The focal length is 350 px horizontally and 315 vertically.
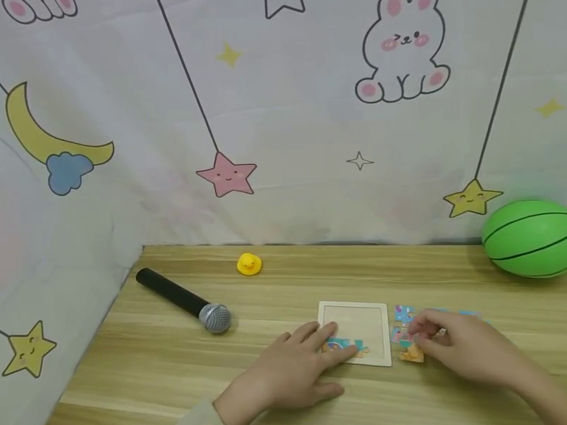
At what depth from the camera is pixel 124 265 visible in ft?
2.304

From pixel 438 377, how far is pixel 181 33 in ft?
1.979

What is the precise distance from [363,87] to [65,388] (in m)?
0.671

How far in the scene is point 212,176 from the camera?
1.924 feet

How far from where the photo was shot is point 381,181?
57.3cm

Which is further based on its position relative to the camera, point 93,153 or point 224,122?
point 93,153

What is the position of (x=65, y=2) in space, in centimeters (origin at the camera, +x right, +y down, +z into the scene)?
(-26.4, -28.1, 41.2)

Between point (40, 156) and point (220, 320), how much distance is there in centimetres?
41.0

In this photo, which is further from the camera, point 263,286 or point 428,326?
point 263,286

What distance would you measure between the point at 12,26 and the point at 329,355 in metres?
0.649

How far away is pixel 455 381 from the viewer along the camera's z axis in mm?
478

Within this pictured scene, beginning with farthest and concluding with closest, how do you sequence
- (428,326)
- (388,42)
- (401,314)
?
1. (401,314)
2. (428,326)
3. (388,42)

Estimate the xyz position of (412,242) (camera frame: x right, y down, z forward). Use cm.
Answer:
(24.2, 6.4, 67.2)

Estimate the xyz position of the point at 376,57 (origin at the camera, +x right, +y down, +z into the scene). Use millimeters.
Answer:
(110, -204, 424)

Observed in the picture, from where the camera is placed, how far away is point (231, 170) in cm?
57.7

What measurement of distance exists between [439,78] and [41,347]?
700 millimetres

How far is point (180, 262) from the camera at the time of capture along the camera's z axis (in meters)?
0.706

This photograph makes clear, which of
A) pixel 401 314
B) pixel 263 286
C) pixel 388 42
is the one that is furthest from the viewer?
pixel 263 286

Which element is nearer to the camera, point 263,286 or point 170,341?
point 170,341

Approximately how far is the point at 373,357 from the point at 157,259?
0.461 meters

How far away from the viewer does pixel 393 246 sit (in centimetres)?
67.7

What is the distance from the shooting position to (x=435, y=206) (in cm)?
61.0

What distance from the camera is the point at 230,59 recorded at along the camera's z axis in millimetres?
452
